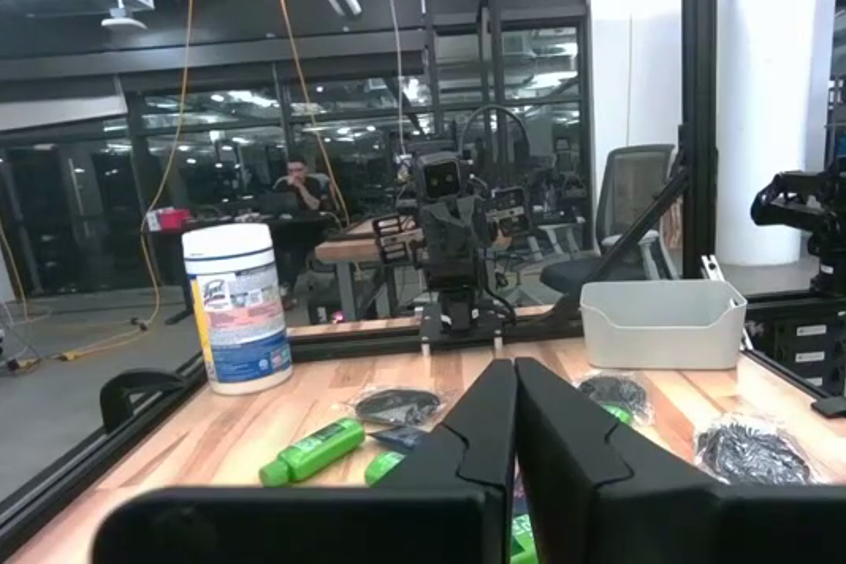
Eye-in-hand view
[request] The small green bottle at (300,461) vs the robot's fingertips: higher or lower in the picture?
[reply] lower
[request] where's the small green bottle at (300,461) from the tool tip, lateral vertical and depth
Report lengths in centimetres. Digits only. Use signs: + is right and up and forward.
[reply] (-16.3, -24.9, 27.8)
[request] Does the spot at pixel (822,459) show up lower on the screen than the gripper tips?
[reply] yes
